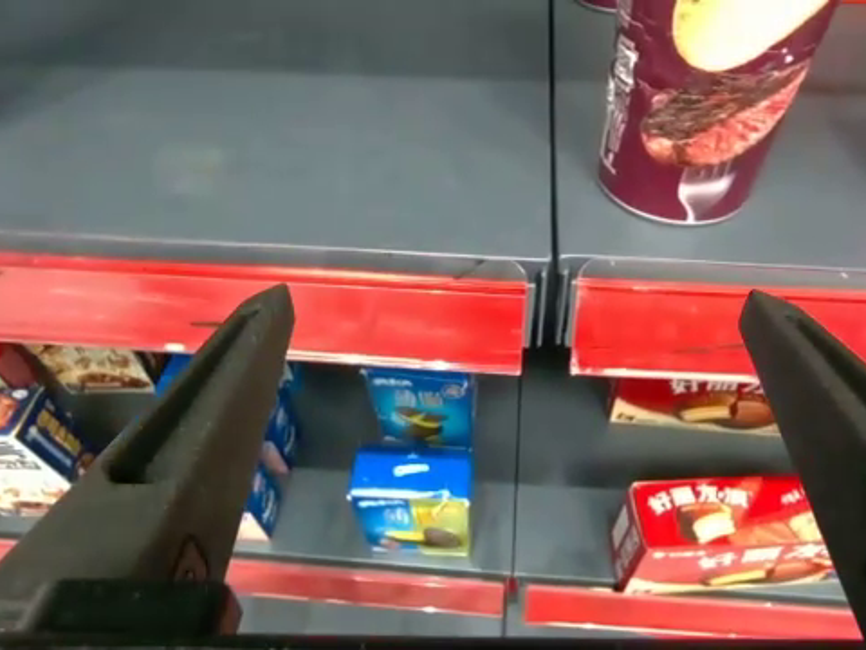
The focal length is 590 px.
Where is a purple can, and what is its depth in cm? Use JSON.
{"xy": [711, 55], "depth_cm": 19.1}
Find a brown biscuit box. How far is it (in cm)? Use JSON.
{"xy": [708, 533], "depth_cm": 42.5}
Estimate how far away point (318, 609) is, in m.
0.548
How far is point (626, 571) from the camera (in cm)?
46.4
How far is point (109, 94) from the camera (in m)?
0.311
